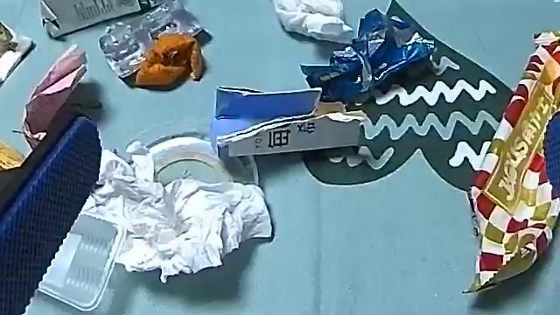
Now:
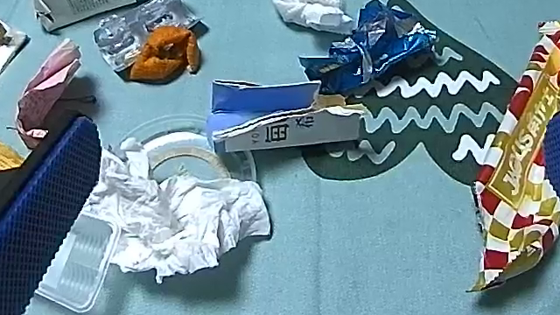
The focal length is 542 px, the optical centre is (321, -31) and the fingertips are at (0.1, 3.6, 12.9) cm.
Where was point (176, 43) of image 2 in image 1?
[180, 50]
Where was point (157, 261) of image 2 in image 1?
[162, 261]
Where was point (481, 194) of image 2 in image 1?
[477, 198]
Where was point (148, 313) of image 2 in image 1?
[151, 313]
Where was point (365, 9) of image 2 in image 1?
[365, 19]
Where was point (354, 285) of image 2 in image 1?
[352, 287]
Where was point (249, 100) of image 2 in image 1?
[252, 106]
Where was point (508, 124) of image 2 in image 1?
[504, 132]
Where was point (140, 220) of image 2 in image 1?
[145, 221]
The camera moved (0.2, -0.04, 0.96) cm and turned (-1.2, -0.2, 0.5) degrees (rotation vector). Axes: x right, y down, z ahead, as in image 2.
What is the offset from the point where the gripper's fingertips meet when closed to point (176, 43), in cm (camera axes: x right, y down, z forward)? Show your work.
Same point in image 1: (180, 50)
Lens distortion: small
Corrected for the turn = (180, 50) rotated by (1.2, 0.2, -0.5) degrees = (183, 40)
Disparity in x = 183 - 176 = 7 px, too small to triangulate
Depth: about 34.2 cm
Right of the camera: about -9.5 cm
Down from the camera: about 4.8 cm
Offset = (right, down, depth) - fingertips = (-9.5, 4.8, 34.2) - (0.1, 3.6, 12.9) = (-9.6, 1.2, 21.3) cm
Is that point where the fingertips would close? no
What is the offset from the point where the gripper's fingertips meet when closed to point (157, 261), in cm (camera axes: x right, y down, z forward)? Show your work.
Same point in image 1: (162, 261)
Lens distortion: large, but it has little effect on this depth
Corrected for the turn = (162, 261) rotated by (1.2, 0.2, -0.5) degrees = (168, 248)
Disparity in y = 248 - 261 = -13 px
Pixels from centre = 248 - (-31) = 279 px
Depth = (focal length * move down - pixels from centre * move ahead) / disparity = (542 * (-0.04) - 279 * 0.96) / (-13) = (-21.68 - 267.84) / (-13) = -289.52 / (-13) = 22.3 cm
Right of the camera: about -7.8 cm
Down from the camera: about 13.9 cm
Offset = (right, down, depth) - fingertips = (-7.8, 13.9, 22.3) - (0.1, 3.6, 12.9) = (-7.9, 10.3, 9.4) cm
Is that point where the fingertips would close? no
